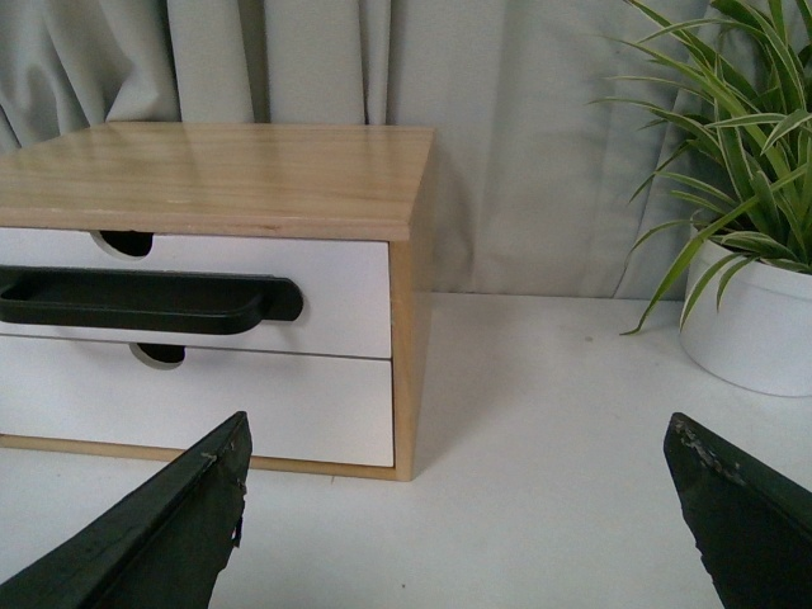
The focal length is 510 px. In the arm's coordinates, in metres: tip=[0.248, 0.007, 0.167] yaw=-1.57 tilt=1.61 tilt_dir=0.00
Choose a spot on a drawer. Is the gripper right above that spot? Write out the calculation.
Drawer: pixel (338, 291)
Going straight down, the gripper lands: below the picture
Gap right in the picture ≈ -0.049 m
Gap up in the picture ≈ 0.188 m
Picture right, in the arm's axes = (cos(yaw), sin(yaw)) = (cos(-1.57), sin(-1.57)) = (0.001, -1.000)
Picture up, in the arm's axes = (-sin(yaw), cos(yaw)) = (1.000, 0.001)
Move = gap right · picture right + gap up · picture up = -0.049 · (0.001, -1.000) + 0.188 · (1.000, 0.001) = (0.188, 0.049) m
Target = tip + move = (0.248, 0.007) + (0.188, 0.049) = (0.436, 0.056) m
Length of the move = √(0.188² + 0.049²) = 0.194 m
Lined up (within 0.02 m)? 0.194 ≥ 0.02, so no
